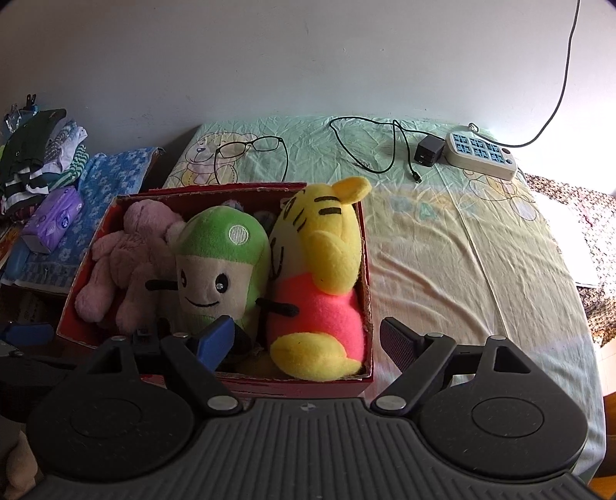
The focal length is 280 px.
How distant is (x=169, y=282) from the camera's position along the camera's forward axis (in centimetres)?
23.1

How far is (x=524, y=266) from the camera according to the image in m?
0.37

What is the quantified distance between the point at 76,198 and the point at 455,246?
759 millimetres

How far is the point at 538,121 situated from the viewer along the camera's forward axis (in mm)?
563

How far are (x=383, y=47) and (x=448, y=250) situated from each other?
451 millimetres

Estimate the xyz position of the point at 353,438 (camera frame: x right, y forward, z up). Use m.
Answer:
(0.008, 0.046, -0.036)

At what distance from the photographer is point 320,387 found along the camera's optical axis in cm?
18.7

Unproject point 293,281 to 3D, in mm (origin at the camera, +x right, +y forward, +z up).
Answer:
(-12, 216, -24)

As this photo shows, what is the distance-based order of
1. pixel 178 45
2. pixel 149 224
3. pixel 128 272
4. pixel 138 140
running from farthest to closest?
1. pixel 138 140
2. pixel 178 45
3. pixel 149 224
4. pixel 128 272

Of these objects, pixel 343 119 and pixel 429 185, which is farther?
pixel 343 119

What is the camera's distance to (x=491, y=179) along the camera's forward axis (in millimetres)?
497

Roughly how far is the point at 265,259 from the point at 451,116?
2.160 feet

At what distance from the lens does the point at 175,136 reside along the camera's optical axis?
67.9 cm

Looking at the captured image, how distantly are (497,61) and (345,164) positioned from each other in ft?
1.57

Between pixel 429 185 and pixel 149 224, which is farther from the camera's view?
pixel 429 185

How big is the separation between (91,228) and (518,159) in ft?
3.72

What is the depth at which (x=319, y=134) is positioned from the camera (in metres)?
0.58

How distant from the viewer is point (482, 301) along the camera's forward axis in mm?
344

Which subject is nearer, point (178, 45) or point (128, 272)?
point (128, 272)

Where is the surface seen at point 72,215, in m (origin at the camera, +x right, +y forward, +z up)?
(-0.528, 0.474, 0.076)

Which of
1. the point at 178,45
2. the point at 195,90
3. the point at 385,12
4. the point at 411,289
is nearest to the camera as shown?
the point at 411,289

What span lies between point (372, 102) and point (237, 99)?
0.32 meters

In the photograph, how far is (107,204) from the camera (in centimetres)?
49.8
